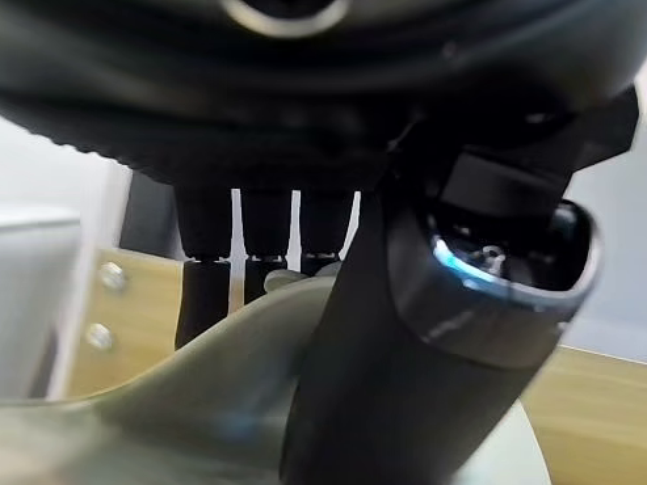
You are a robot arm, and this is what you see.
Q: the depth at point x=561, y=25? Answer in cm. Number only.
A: 4.6
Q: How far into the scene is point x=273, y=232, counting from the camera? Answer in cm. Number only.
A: 14.9
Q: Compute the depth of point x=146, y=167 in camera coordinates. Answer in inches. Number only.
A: 2.8
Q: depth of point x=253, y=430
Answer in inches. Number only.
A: 4.5
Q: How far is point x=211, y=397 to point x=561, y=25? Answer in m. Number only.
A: 0.117
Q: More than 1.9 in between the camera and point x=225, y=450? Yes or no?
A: yes
